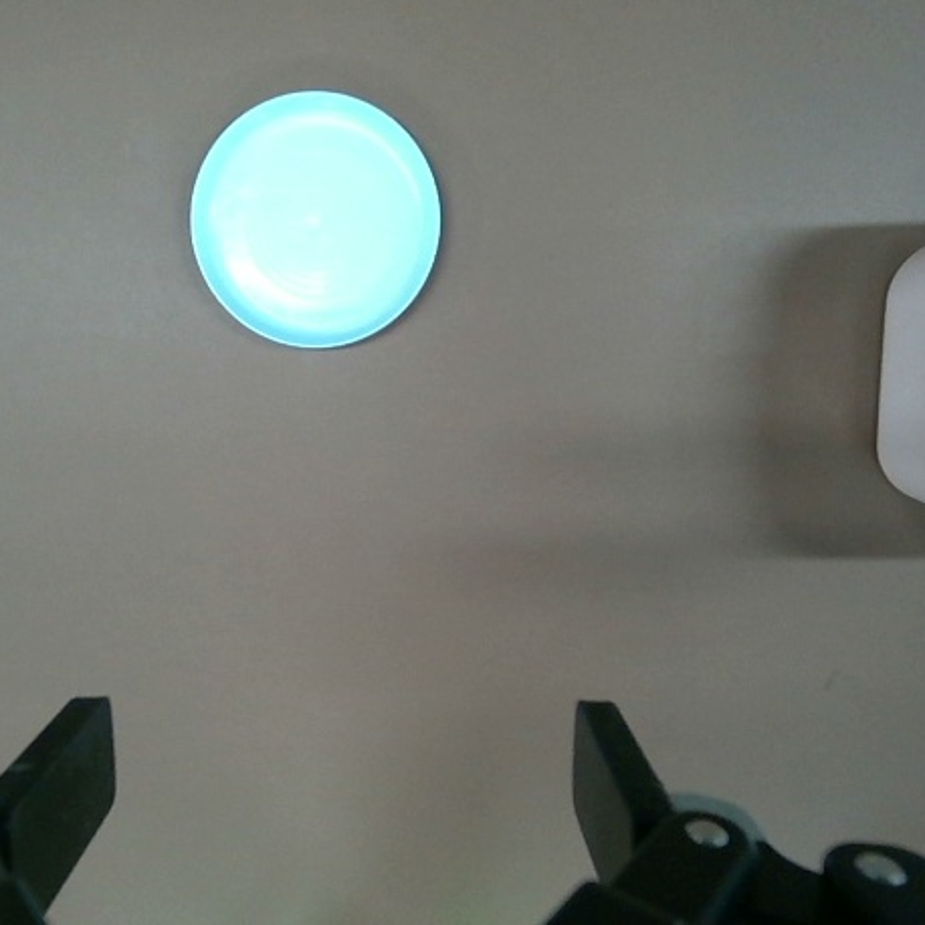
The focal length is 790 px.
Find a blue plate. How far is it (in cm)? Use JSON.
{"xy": [316, 196], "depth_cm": 58.6}
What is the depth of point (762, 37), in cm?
57.1
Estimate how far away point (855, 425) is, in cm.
60.5
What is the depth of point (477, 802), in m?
0.649
